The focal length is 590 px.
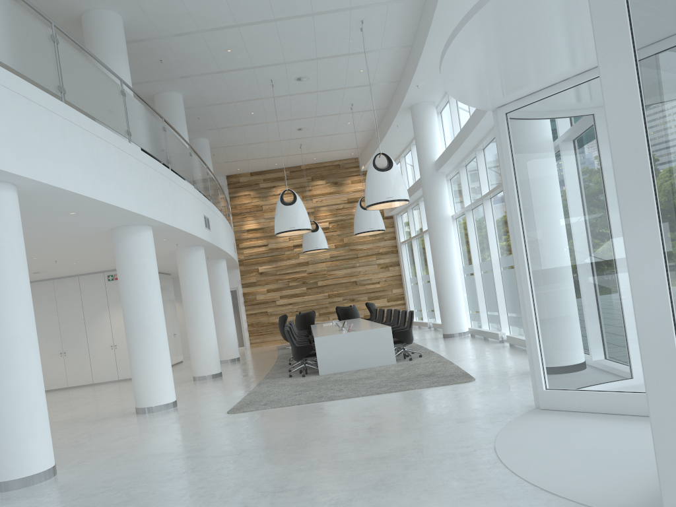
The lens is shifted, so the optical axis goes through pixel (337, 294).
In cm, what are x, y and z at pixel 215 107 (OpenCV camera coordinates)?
(-314, -477, 1500)

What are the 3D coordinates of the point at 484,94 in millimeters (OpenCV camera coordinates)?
(1383, -1876, 5511)

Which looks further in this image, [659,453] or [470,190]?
[470,190]

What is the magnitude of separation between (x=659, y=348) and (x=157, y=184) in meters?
8.53

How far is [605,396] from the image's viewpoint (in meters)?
5.43

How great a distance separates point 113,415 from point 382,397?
4847mm

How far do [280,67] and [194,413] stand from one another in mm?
8059

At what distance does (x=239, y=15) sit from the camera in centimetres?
1051

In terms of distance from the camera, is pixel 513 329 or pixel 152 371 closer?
pixel 152 371

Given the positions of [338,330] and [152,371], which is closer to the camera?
[152,371]

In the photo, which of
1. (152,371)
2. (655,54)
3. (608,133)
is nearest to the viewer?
(655,54)

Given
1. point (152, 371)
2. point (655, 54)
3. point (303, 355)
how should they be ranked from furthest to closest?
point (303, 355) > point (152, 371) > point (655, 54)

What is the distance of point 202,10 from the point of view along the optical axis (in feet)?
33.3

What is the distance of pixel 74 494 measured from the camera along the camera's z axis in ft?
17.4

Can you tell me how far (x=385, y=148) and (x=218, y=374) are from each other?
9.94m

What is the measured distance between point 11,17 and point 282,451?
537cm

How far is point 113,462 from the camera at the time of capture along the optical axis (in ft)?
20.9

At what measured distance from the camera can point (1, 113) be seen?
573 centimetres

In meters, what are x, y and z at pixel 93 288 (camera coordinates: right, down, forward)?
(-6.77, -0.16, 16.20)

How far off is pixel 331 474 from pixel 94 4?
28.5ft

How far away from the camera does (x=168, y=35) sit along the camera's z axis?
10843 millimetres

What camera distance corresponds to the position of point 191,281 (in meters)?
13.4

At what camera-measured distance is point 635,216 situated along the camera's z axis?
3012 millimetres
